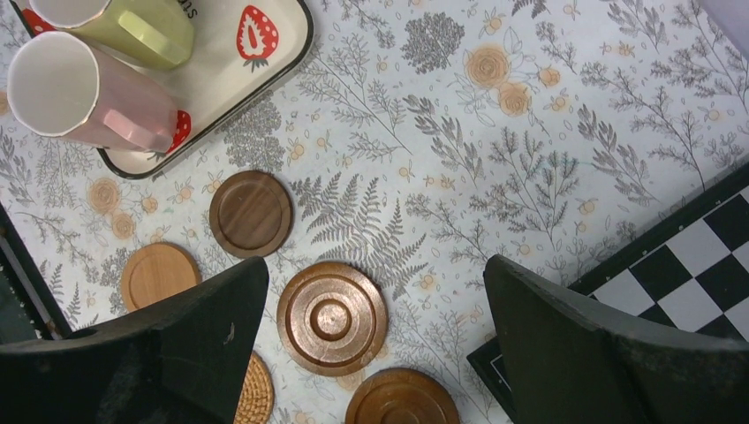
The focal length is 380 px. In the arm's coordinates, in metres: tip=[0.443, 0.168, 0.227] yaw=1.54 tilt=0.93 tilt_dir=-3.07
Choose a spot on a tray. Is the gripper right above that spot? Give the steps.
Tray: pixel (230, 71)
Going straight down, the gripper lands at: (410, 245)
Gap right in the picture ≈ -0.185 m
Gap up in the picture ≈ 0.183 m
Picture right, in the arm's axes = (cos(yaw), sin(yaw)) = (cos(1.54), sin(1.54)) = (0.031, 1.000)
Picture up, in the arm's axes = (-sin(yaw), cos(yaw)) = (-1.000, 0.031)
Move = gap right × picture right + gap up × picture up = -0.185 × (0.031, 1.000) + 0.183 × (-1.000, 0.031) = (-0.189, -0.179) m
Target = tip + move = (0.443, 0.168) + (-0.189, -0.179) = (0.254, -0.011) m
Length of the move = √((-0.189)² + (-0.179)²) = 0.260 m
Lined up (within 0.02 m)? 0.260 ≥ 0.02, so no
